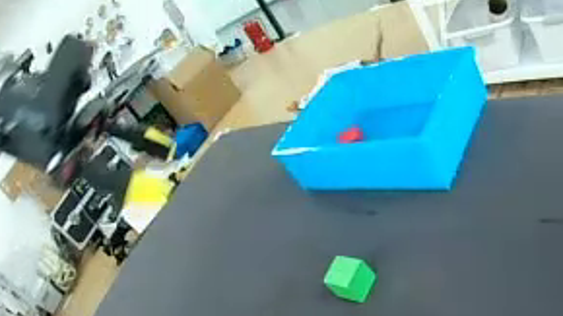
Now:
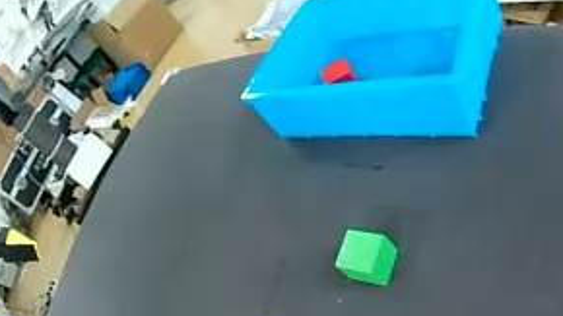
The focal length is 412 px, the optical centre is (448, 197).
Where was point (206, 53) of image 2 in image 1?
[259, 118]
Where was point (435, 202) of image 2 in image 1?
[410, 240]
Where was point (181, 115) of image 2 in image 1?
[226, 167]
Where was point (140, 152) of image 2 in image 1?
[184, 200]
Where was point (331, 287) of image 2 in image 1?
[321, 304]
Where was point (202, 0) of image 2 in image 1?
[261, 68]
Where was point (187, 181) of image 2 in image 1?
[225, 220]
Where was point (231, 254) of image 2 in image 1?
[252, 278]
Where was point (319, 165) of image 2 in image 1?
[329, 211]
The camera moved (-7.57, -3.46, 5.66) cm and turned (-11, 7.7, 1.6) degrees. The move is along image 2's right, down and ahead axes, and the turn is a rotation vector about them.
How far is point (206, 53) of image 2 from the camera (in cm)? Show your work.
Same point in image 1: (259, 118)
Lens distortion: too large to triangulate
Depth by eye ≈ 220.1 cm
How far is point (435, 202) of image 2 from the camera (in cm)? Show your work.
Same point in image 1: (410, 240)
Lens distortion: small
With the camera's turn undone = (410, 240) rotated by (11, -7.7, -1.6) degrees = (353, 162)
Parallax in x = 353 - 435 = -82 px
Pixels from centre = 353 - 448 = -95 px
Depth = (focal length * move right - pixels from centre * move ahead) / parallax = (412 * (-7.57) - (-95) * 5.66) / (-82) = (-3118.84 - (-537.7)) / (-82) = -2581.14 / (-82) = 31.5 cm
